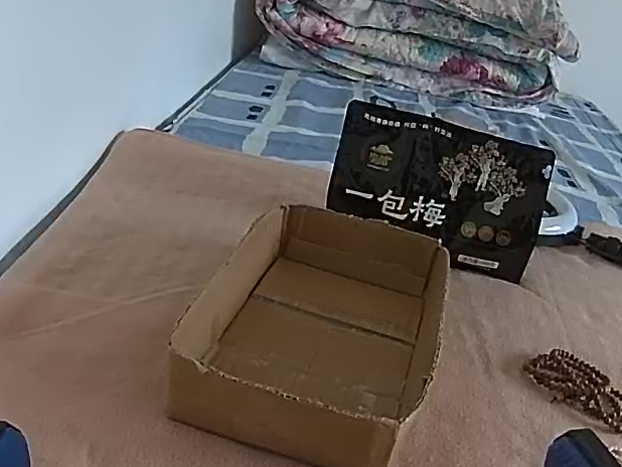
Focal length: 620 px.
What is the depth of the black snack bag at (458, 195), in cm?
67.8
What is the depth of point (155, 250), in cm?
61.0
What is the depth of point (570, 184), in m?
1.02
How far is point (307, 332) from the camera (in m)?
0.53
